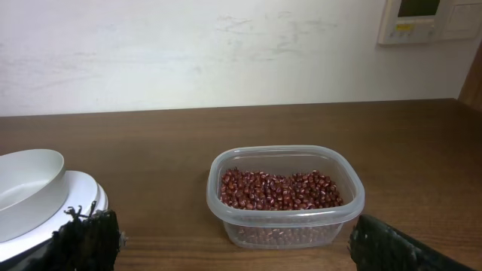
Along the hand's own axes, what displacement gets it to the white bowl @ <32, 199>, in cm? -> left 21.3; down 9.3; forward 12.6
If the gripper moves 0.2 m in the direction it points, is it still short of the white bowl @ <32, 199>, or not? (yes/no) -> No
